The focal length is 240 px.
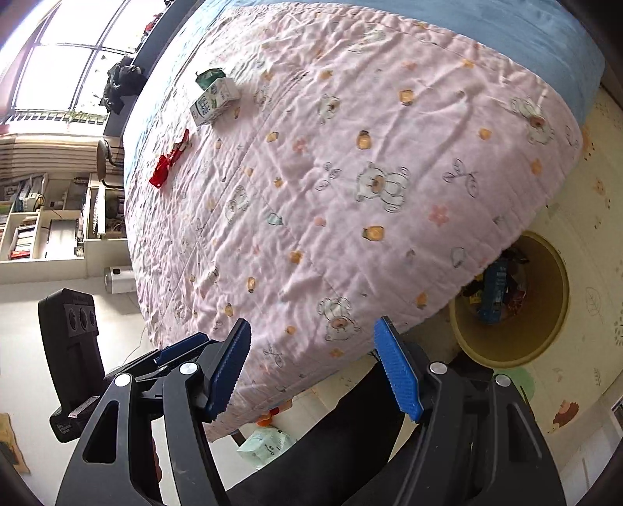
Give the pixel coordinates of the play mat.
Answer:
(584, 194)

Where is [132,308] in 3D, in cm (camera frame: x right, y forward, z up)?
(-136.9, 144.7, -36.5)

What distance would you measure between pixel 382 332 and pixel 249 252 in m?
0.27

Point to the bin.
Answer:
[518, 343]

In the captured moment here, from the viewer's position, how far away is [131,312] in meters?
1.43

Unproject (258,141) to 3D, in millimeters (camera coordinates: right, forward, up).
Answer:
(-78, 325, 182)

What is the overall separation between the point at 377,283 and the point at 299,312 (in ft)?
0.36

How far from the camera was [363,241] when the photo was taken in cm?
24.0

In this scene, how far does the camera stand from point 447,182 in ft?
0.61

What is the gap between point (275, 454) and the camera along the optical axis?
37.34 inches

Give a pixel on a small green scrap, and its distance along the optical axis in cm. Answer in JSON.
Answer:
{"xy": [210, 76], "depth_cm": 32.2}

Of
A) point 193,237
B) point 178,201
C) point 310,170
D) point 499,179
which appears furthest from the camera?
point 178,201

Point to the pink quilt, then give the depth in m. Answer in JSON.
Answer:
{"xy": [350, 175], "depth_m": 0.243}

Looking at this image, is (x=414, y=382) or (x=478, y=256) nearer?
(x=414, y=382)

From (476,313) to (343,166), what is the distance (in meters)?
0.60

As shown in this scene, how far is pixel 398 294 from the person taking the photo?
0.23 meters

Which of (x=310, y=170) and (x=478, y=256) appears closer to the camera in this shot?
(x=478, y=256)

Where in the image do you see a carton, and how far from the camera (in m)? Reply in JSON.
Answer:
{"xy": [215, 101], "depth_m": 0.341}

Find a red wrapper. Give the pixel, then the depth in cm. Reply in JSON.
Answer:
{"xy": [170, 160], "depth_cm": 50.0}

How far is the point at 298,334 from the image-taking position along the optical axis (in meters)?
0.29

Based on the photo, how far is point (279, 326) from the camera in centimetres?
31.1

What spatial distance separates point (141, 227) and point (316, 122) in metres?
0.72

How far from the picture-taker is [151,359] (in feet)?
0.58
